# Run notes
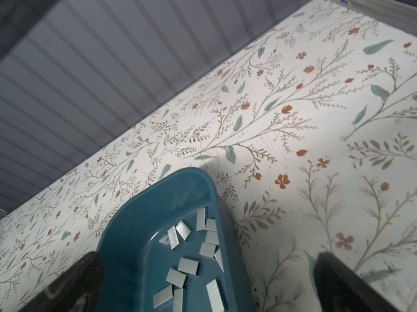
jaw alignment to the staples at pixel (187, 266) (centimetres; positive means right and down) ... [-2, +14]
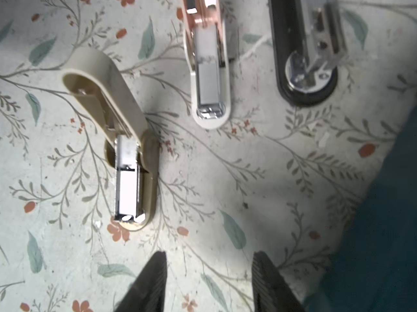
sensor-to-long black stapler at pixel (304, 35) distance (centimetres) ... 12
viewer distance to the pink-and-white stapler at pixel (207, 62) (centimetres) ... 14
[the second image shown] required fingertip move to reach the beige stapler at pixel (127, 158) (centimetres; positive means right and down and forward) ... [-5, -1, +6]
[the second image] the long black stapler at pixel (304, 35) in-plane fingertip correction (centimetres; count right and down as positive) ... [+5, -8]
